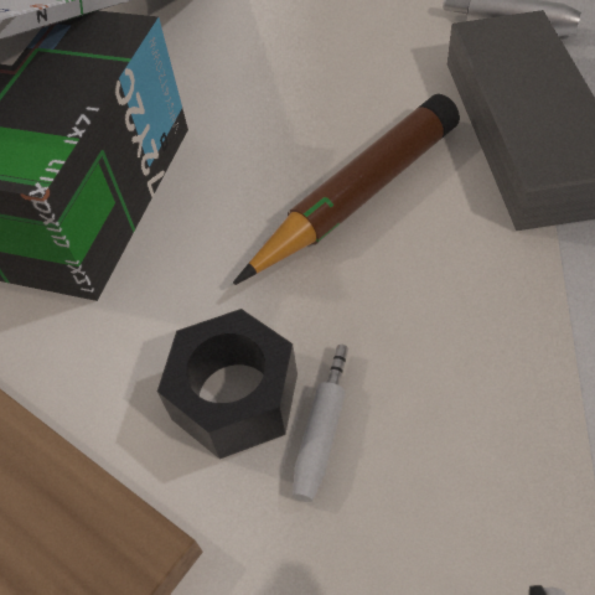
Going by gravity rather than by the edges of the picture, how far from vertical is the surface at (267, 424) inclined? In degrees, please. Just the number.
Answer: 0
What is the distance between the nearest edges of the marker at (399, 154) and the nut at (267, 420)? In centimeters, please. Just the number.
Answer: 1.6
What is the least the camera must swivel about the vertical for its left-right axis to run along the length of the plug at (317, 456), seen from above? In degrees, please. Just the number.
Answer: 75
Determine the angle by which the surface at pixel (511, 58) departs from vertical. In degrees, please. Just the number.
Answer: 90
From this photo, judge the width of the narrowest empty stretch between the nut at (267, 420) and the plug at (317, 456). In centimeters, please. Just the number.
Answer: 0.5
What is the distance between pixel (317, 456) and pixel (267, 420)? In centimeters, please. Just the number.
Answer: 1.6
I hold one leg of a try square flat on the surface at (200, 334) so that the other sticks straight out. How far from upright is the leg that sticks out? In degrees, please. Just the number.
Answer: 1
